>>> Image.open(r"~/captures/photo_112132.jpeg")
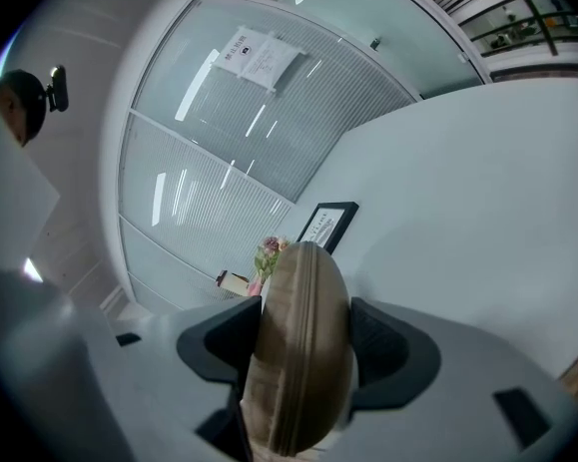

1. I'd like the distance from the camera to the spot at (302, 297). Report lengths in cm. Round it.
8
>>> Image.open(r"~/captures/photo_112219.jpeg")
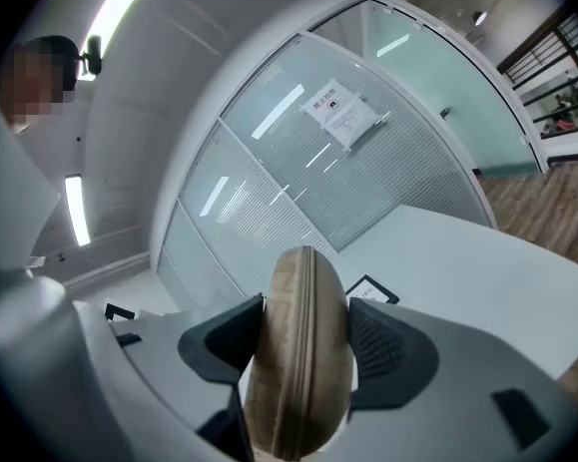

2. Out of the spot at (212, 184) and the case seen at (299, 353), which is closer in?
case seen at (299, 353)
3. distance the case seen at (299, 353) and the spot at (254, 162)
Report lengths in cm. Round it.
127
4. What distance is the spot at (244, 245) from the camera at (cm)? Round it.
137
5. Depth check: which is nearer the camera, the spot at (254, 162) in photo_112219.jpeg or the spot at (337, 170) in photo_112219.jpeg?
spot at (337, 170) in photo_112219.jpeg
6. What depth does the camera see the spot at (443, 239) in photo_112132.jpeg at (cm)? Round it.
9
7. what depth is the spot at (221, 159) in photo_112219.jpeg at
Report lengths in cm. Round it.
128
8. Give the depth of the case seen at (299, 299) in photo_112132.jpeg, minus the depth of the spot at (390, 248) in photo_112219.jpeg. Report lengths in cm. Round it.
-41
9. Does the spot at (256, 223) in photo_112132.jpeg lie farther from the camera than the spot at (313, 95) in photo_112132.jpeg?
Yes.
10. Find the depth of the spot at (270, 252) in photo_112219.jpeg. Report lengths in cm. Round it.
127
